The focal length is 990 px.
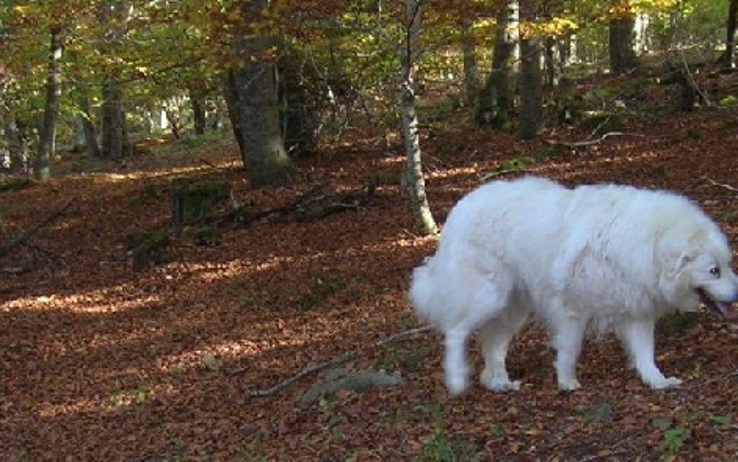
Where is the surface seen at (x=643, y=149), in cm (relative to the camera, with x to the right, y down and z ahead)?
(445, -133, 1589)

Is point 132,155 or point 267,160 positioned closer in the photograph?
point 267,160

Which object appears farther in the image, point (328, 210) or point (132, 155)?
point (132, 155)

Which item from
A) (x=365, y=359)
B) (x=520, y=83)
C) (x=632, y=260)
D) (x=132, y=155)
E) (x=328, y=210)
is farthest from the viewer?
(x=132, y=155)

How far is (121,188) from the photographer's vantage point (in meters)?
22.1

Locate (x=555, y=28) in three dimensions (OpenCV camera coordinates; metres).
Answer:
(2.86, -3.10, 15.19)

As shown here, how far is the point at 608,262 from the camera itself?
22.1 ft

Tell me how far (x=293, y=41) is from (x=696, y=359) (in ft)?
30.1

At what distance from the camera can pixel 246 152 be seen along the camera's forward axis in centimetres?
1807

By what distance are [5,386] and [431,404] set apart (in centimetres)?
573

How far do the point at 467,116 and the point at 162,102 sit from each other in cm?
1885

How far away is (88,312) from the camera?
44.4 ft

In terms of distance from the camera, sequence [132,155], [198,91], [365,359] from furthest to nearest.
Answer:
1. [132,155]
2. [198,91]
3. [365,359]

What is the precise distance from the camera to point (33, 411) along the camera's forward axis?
1030cm

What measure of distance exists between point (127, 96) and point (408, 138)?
17096 mm

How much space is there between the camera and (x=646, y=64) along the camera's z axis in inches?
1148

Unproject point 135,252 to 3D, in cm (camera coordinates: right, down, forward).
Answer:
(-355, 34, 1555)

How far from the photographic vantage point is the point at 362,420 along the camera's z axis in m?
7.76

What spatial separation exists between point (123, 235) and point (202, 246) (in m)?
2.57

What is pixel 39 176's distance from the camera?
26.5 m

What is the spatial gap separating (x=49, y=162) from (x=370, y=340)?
19.3m

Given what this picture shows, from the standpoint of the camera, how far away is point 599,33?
39803mm
